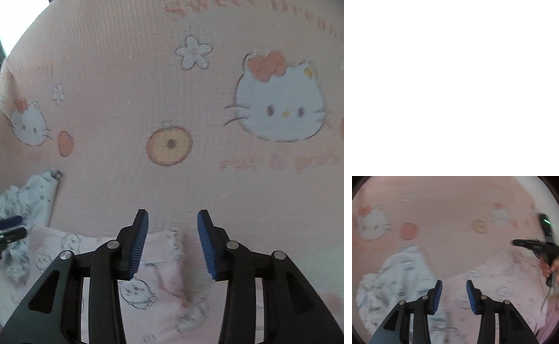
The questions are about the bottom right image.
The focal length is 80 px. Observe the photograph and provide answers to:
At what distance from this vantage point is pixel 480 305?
0.219 feet

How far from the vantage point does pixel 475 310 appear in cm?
6.3

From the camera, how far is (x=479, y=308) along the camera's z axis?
6.3 centimetres

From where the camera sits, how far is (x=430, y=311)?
6.2 cm

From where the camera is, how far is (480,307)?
6.5 centimetres

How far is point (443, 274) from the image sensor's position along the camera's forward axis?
0.643 feet

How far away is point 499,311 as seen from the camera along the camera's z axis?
59 millimetres

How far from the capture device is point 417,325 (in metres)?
0.040
